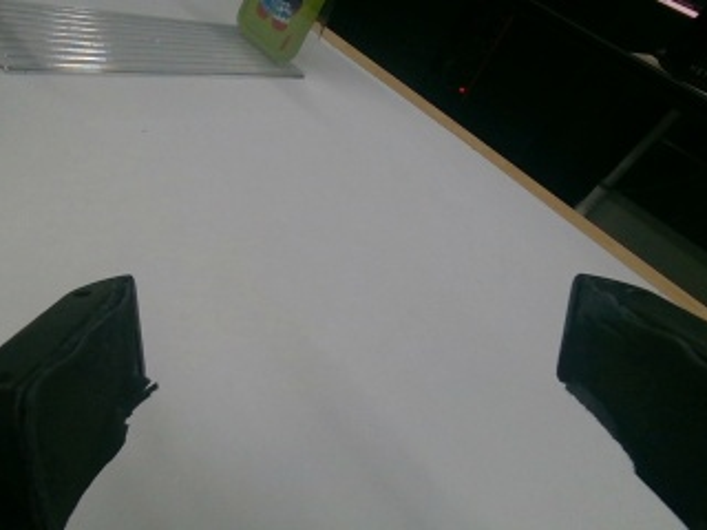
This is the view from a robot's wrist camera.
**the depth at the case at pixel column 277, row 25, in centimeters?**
40.9cm

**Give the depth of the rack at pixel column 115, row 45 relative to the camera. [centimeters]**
32.6cm

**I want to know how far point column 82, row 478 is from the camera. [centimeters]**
6.5cm

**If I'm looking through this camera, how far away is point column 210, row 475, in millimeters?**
152mm

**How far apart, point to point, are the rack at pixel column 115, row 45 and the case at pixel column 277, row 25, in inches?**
5.6in

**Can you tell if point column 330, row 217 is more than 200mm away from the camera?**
Yes

